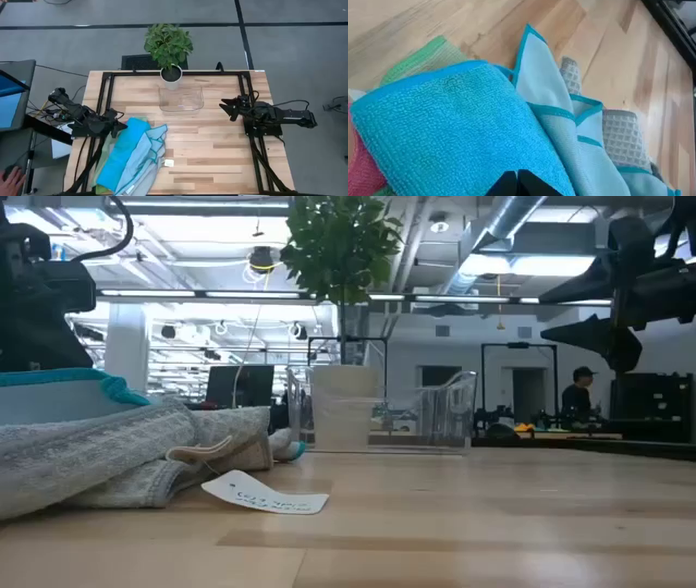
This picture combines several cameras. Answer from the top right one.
**What's the fingertip-to-target distance if the target is the bright blue towel @ (462, 140)? Use a full sentence.**
The bright blue towel @ (462, 140) sits 5 cm from the gripper's fingertips.

